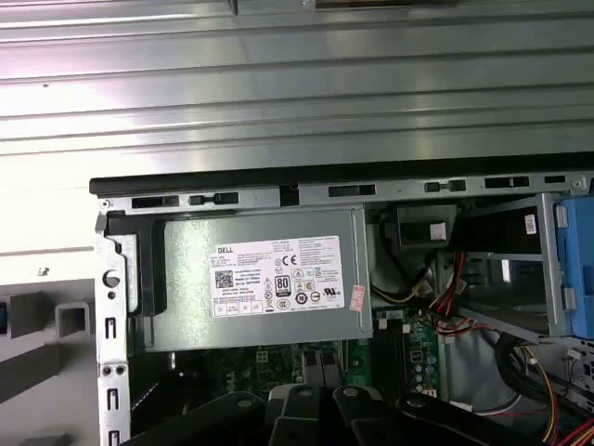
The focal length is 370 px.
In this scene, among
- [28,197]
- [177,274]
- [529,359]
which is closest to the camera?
[177,274]

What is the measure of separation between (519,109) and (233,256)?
1.171 feet

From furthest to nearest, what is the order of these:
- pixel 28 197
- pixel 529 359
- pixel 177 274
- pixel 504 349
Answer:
pixel 28 197 → pixel 529 359 → pixel 504 349 → pixel 177 274

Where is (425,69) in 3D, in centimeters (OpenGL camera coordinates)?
(13.7, 16.9, -39.0)

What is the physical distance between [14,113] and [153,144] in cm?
14.9

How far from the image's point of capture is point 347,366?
0.351 metres

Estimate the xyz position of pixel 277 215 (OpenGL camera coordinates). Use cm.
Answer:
(-1.1, 0.8, -21.7)

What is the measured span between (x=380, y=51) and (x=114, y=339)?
0.366m

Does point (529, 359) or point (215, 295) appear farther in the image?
point (529, 359)

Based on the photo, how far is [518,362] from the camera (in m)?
0.345

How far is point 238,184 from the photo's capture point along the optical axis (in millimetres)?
208

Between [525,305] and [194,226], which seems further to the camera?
[525,305]

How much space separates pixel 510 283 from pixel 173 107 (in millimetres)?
388

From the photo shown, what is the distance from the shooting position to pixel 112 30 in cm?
38.4

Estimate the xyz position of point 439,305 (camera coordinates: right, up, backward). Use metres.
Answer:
(0.125, -0.068, -0.320)

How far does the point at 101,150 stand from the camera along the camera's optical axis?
1.239ft

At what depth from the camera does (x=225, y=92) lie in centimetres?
38.3

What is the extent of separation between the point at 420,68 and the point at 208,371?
1.240 feet

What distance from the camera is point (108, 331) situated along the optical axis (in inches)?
7.80

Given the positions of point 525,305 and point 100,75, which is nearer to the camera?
point 525,305

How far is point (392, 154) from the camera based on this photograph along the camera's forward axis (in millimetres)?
384

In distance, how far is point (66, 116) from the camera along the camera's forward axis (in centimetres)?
37.8

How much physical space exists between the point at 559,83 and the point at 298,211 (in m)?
0.364
